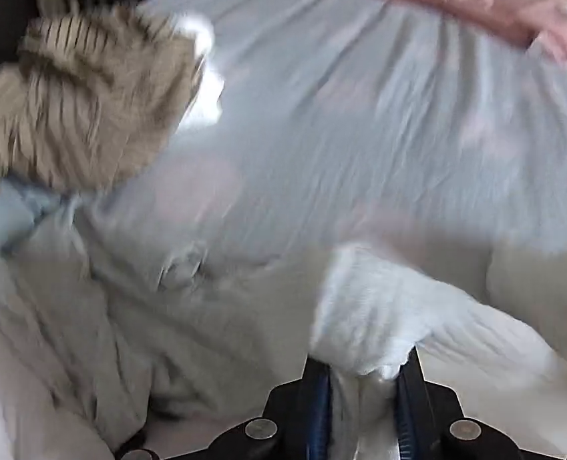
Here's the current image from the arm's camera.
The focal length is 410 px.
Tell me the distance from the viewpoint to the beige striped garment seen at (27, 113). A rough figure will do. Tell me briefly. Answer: 25 cm from the camera.
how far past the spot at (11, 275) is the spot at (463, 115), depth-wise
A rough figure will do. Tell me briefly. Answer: It's 18 cm farther away.
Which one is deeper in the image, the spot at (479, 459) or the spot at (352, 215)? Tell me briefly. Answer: Looks like the spot at (352, 215).
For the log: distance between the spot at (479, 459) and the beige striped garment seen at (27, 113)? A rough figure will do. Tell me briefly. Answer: The distance is about 32 cm.
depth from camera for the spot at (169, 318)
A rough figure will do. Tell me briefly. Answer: 22 cm.
